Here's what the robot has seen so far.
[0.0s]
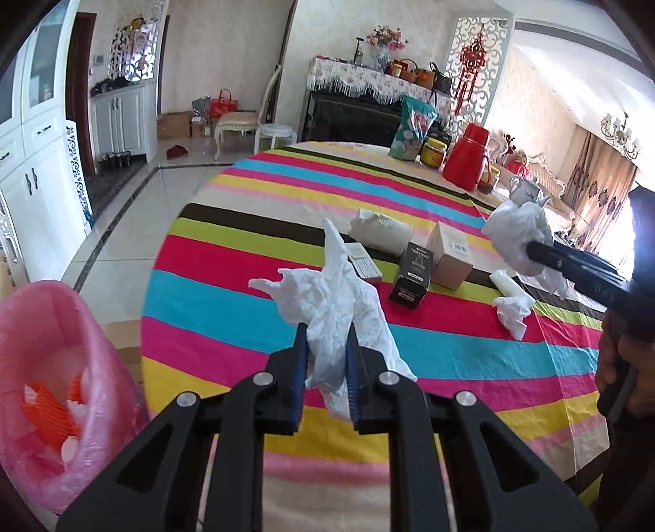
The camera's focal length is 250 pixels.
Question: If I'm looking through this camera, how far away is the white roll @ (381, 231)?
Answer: 35.3 cm.

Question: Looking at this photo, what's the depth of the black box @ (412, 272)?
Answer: 28.2 cm from the camera.

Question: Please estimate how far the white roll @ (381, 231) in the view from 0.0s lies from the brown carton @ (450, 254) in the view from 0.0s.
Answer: About 10.4 cm.

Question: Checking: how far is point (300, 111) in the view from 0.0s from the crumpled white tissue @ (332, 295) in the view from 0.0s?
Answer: My estimate is 271.4 cm.

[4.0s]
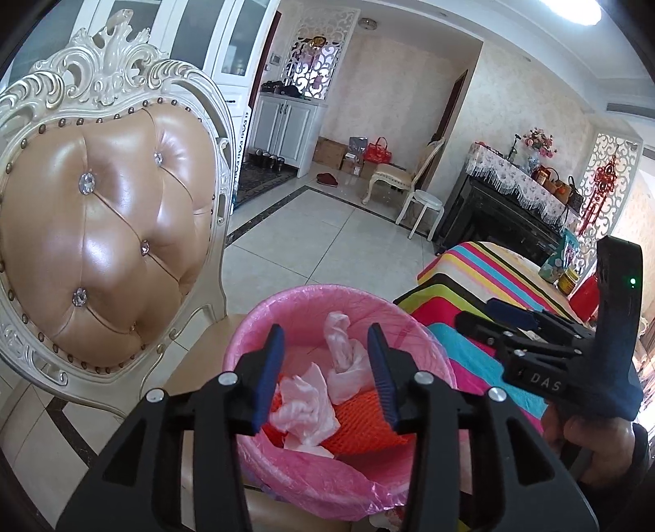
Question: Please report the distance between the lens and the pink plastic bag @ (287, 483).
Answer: Close to 12.6 cm.

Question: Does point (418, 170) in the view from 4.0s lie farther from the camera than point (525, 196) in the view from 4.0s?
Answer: Yes

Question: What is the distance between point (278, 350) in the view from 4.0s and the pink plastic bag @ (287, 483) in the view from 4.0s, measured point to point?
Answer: Roughly 11.4 cm in a straight line.

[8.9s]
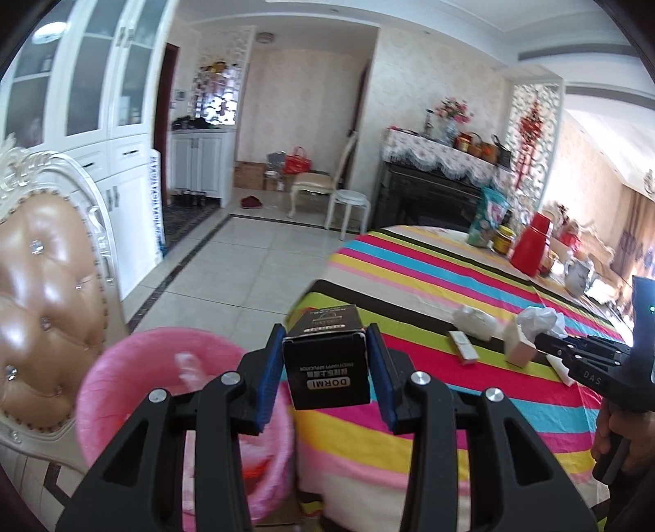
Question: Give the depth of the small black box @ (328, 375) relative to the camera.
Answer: Depth: 10.2 cm.

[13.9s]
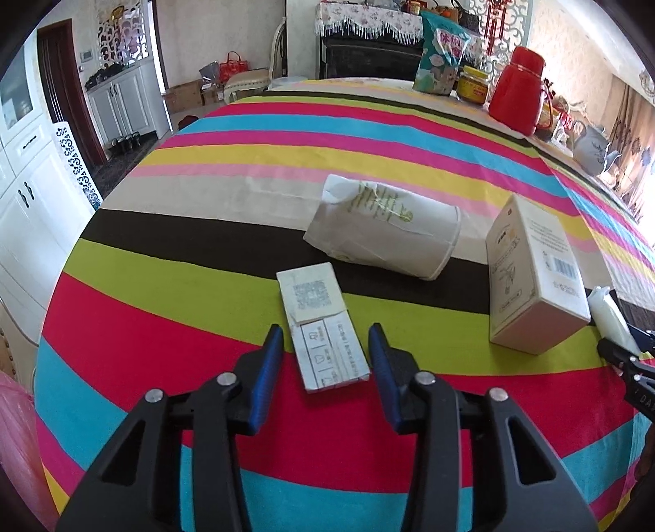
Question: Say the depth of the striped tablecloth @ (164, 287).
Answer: I'd estimate 14.6 cm.

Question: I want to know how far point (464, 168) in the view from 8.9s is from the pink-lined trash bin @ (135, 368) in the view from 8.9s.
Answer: Looks like 284.4 cm.

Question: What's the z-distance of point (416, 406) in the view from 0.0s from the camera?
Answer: Around 6.2 cm.

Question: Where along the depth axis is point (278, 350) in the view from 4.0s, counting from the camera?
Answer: It's about 10.6 cm away.

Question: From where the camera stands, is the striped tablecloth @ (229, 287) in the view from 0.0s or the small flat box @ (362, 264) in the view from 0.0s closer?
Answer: The striped tablecloth, by the look of it.

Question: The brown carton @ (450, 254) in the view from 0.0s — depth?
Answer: 31.2 cm.

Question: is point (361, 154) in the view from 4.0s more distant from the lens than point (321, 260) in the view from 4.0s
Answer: Yes

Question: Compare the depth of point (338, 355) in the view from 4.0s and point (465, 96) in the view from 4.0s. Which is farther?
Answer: I think point (465, 96) in the view from 4.0s.

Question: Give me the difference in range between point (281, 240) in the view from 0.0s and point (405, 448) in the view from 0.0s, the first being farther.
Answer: The gap is 29.3 cm.

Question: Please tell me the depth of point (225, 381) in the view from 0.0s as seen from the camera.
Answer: Maybe 18.8 cm.

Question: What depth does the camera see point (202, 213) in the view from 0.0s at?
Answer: Estimated at 35.7 cm.

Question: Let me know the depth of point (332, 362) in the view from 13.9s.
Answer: The camera is 10.9 cm from point (332, 362) in the view from 13.9s.

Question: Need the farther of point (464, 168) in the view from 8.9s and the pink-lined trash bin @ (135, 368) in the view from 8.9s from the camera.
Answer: Point (464, 168) in the view from 8.9s, by depth.

